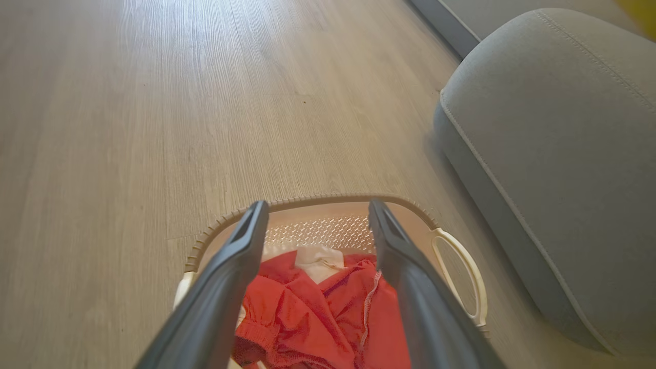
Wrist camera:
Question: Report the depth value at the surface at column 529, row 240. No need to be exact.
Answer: 42 cm

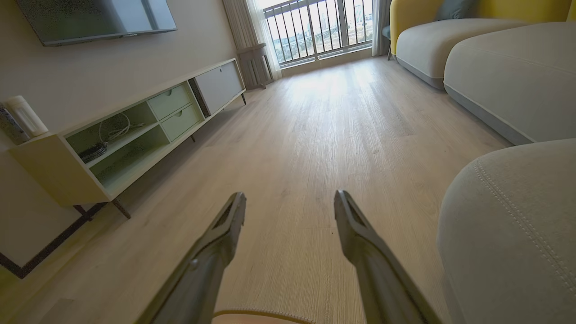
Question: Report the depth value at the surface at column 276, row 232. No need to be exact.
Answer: 83 cm

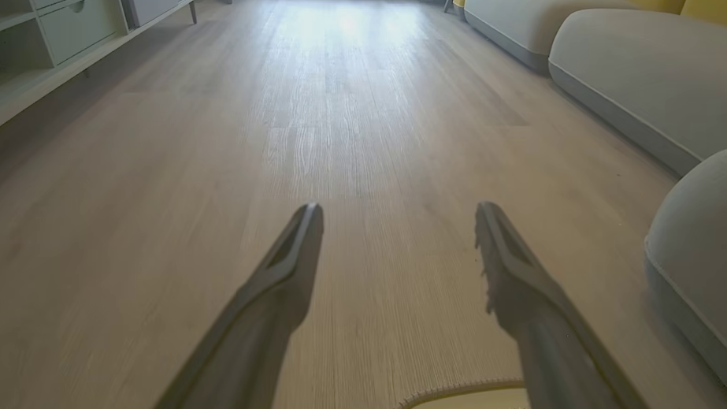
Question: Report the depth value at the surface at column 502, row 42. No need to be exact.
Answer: 204 cm

